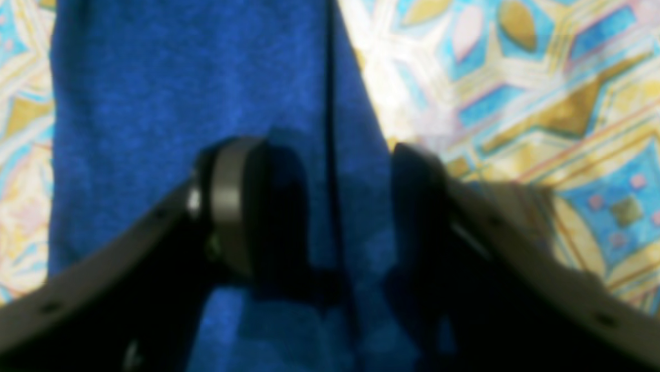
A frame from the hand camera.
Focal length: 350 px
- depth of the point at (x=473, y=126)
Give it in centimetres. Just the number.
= 11.7
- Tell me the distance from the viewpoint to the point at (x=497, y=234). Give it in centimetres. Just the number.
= 7.4
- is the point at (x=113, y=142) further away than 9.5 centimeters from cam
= Yes.
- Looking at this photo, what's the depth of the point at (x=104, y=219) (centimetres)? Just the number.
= 13.4
